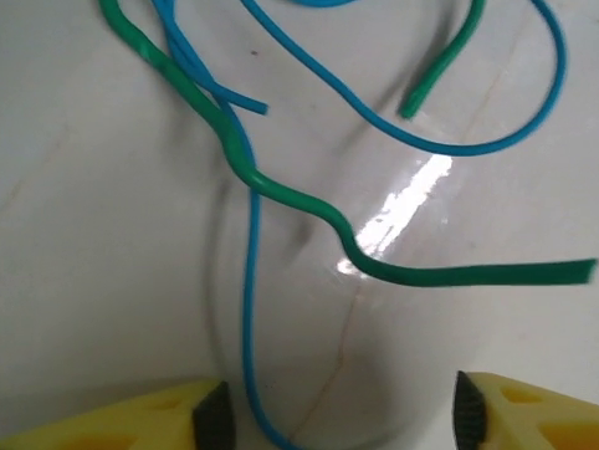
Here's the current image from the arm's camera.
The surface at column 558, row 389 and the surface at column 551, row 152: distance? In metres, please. Looks like 0.060 metres.
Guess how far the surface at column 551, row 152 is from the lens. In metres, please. Around 0.113 metres.
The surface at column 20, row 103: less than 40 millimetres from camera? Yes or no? no
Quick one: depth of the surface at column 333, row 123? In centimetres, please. Its depth is about 9.7 centimetres.
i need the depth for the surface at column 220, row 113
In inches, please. Roughly 3.4 inches.
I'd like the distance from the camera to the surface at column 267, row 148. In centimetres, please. Estimated at 9.4 centimetres.
